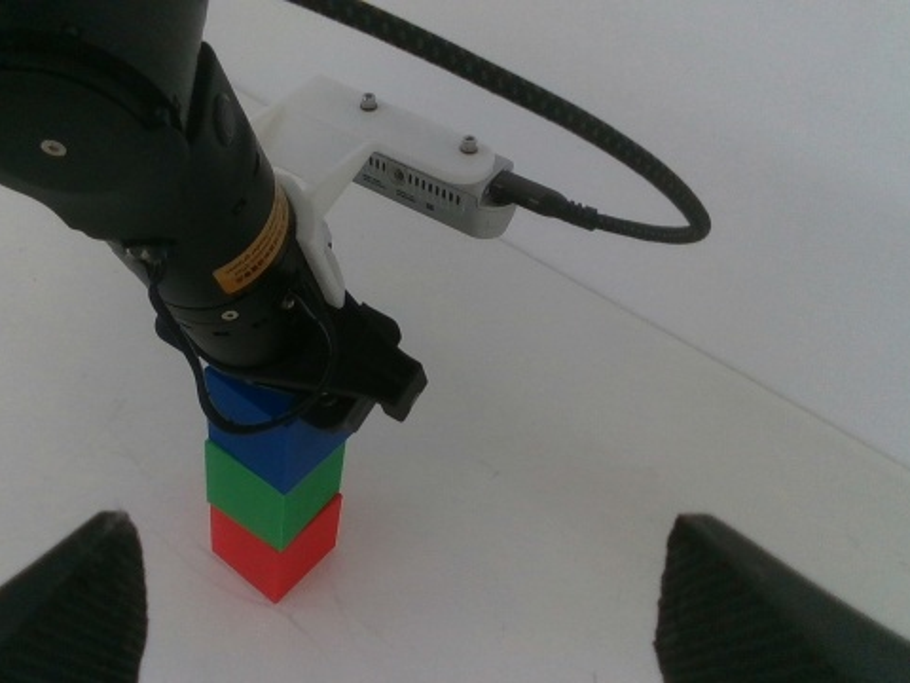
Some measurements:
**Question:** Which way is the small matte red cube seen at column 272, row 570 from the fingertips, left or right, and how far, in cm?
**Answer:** 5.6 centimeters left

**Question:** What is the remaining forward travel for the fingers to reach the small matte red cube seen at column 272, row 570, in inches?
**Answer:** roughly 11.3 inches

